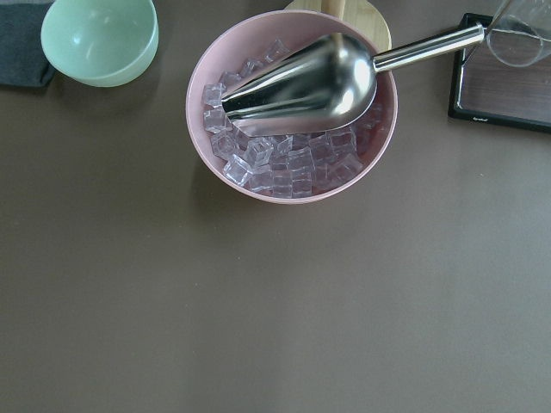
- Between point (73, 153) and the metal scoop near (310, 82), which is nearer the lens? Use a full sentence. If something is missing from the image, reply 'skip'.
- Between the metal scoop near (310, 82) and point (73, 153), the lens is nearest to the metal scoop near (310, 82).
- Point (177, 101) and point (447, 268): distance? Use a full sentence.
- Between point (177, 101) and point (447, 268), the distance is 36.3 cm.
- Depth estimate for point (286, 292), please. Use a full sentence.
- In camera coordinates, point (286, 292) has a depth of 42.5 cm.
